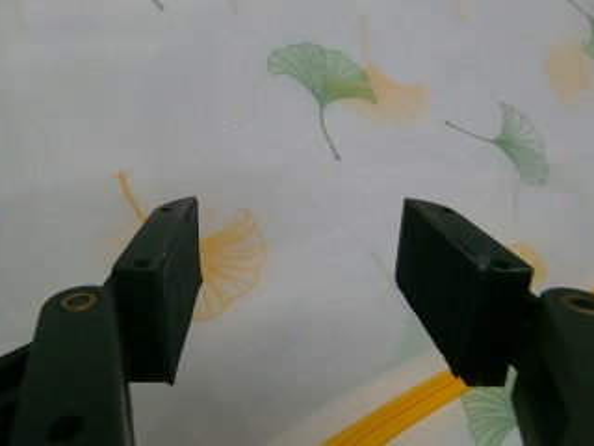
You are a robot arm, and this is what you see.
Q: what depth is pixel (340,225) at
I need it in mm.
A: 172 mm
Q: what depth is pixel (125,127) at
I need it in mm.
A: 151 mm
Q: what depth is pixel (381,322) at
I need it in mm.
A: 165 mm
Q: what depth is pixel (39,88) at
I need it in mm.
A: 145 mm
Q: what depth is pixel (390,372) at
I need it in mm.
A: 160 mm
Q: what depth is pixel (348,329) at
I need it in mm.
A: 160 mm
